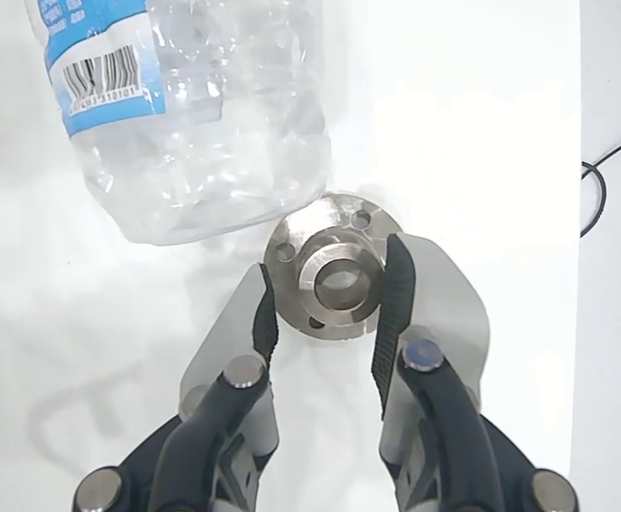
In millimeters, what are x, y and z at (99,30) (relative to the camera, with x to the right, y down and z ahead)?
(-47, -49, 91)

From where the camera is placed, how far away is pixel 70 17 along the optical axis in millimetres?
92

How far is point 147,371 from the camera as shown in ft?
0.571

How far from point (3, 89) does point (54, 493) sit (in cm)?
17.3

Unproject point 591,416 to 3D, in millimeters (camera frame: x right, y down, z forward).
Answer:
(591, 348, 812)

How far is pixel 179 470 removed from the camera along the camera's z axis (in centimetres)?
6.9

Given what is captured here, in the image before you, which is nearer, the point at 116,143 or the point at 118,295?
the point at 116,143

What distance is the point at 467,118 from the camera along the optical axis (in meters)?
0.145

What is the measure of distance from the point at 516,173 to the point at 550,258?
38 millimetres

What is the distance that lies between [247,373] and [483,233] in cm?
11.2

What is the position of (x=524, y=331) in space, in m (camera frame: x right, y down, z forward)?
(0.090, 0.034, 0.166)

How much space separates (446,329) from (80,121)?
9.7 centimetres

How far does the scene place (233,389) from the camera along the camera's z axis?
0.268ft

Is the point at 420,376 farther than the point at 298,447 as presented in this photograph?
No

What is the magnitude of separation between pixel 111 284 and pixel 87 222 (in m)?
0.025

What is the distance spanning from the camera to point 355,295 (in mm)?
121

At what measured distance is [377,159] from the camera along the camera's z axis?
148 mm

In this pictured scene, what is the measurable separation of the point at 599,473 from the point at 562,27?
1.061m

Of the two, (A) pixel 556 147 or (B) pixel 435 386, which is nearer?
(B) pixel 435 386

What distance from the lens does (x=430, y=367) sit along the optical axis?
0.255 feet

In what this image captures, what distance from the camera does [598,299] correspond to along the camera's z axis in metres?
0.754
